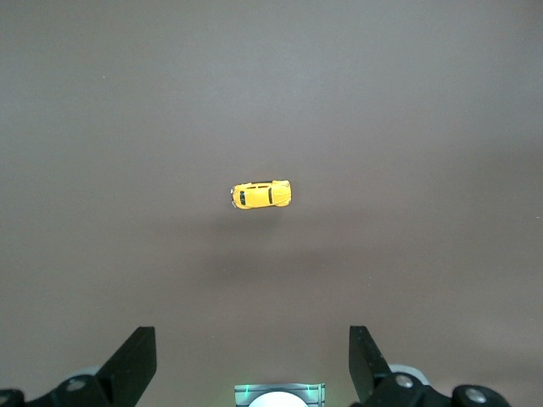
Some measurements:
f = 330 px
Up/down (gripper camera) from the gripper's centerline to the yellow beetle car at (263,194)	up
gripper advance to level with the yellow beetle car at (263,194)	42 centimeters
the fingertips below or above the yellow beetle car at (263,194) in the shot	below
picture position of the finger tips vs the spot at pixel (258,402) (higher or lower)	higher
